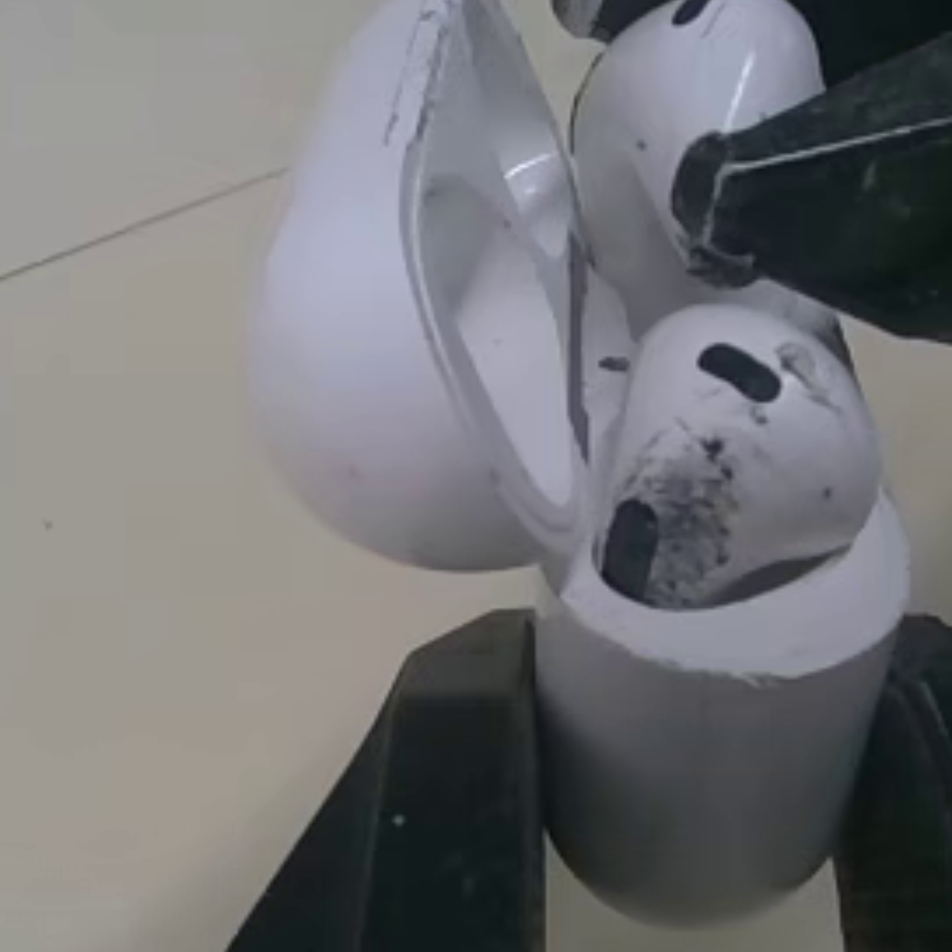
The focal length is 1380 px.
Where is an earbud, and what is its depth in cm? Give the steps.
Pixel: (740, 474)
Edges: (712, 602), (782, 323)
Size in pixels = √((782 - 712)² + (602 - 323)²) = 288 px
Physical size ≈ 1.5 cm
Depth = focal length · physical size / size in pixels = 1380 · 1.5 / 288 = 7.2 cm
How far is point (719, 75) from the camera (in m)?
0.084
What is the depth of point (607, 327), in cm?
8.5
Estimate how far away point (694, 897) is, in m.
0.080
